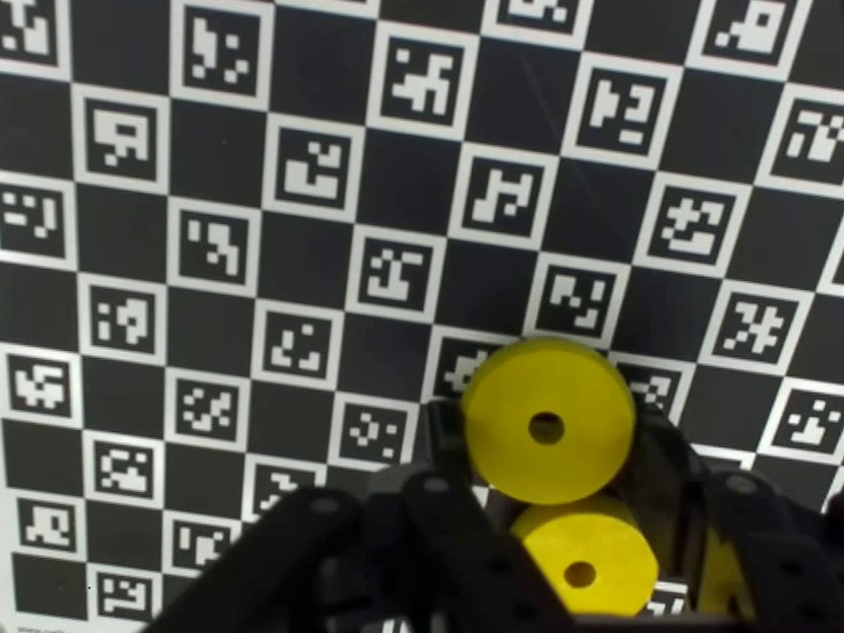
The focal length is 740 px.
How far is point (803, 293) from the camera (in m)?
0.160
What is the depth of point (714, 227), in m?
0.156
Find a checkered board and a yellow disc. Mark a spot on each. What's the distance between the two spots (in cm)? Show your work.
Checkered board: pixel (305, 183), depth: about 15.6 cm
Yellow disc: pixel (549, 408), depth: about 15.6 cm
Gap in the image plane: about 7.0 cm
Depth gap = 15.6 - 15.6 = 0.0 cm
Distance = sqrt(gap in the image plane^2 + depth gap^2) = sqrt(7.0^2 + 0.0^2) = 7.0 cm
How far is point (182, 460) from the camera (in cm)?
18.3
